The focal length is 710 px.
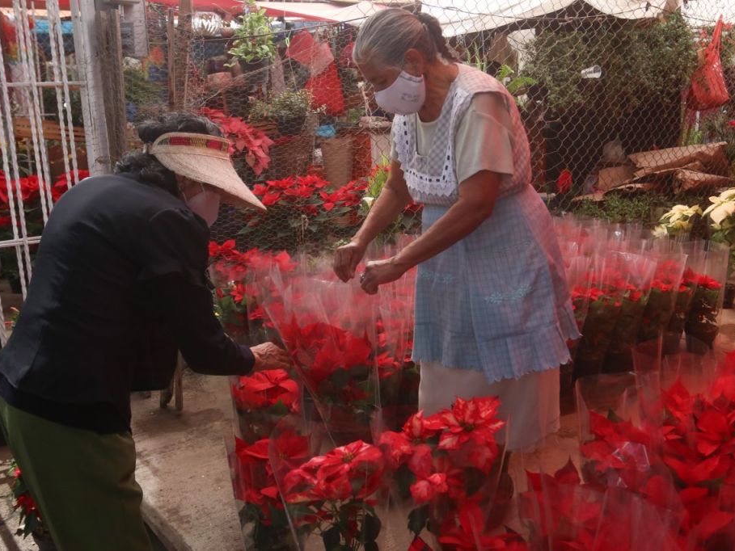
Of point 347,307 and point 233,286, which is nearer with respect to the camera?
point 347,307

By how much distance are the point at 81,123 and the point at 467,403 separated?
5.15 metres

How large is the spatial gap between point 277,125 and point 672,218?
9.19ft

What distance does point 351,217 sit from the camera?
13.9 ft

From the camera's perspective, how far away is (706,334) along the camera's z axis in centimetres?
396

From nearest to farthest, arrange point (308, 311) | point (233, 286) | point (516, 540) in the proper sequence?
point (516, 540)
point (308, 311)
point (233, 286)

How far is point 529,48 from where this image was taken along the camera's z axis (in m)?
6.56

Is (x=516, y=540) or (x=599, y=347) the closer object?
(x=516, y=540)

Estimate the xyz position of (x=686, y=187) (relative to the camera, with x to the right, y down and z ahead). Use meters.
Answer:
(2.83, -0.78, 6.33)

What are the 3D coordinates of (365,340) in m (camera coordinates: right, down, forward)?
(-0.01, 0.19, 2.10)

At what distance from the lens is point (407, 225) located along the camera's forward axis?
407cm

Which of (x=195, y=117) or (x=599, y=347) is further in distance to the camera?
(x=599, y=347)

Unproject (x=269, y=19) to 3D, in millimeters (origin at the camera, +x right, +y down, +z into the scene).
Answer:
(-949, -2480, 6813)

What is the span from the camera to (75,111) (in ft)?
20.2

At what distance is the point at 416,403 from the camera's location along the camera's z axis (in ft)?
8.38

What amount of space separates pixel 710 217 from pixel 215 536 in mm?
4192

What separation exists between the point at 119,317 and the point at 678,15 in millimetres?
6692

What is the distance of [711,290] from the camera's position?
3.81m

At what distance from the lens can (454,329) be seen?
1.97 metres

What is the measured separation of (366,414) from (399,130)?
82 cm

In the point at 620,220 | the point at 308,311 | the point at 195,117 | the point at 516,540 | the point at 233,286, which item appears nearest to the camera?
the point at 516,540

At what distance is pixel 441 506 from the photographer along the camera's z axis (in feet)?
4.43

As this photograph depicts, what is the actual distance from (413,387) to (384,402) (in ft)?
1.21
